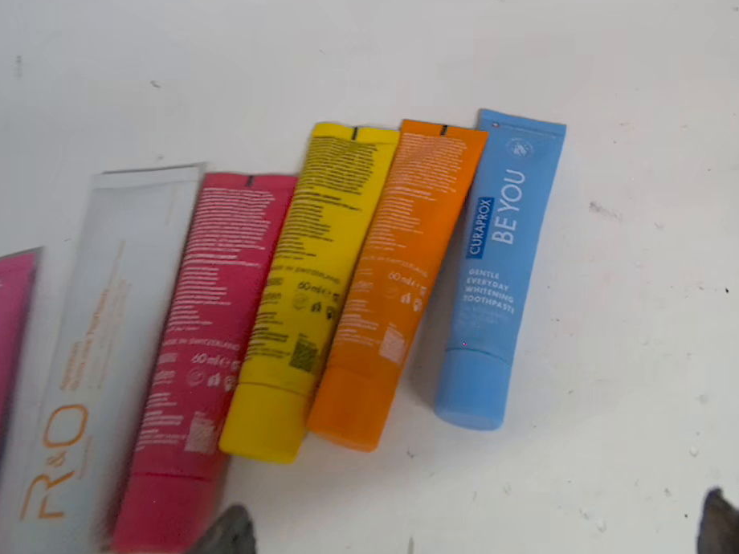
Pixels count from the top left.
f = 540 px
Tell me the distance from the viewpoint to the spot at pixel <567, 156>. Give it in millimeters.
267 mm
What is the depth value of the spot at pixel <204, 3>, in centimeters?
32.3 cm
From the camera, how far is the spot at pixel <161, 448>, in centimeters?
21.9 cm
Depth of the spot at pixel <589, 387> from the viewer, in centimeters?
23.0 cm
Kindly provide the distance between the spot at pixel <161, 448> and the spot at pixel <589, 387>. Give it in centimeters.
17.0 cm
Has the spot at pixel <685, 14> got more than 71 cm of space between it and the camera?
no
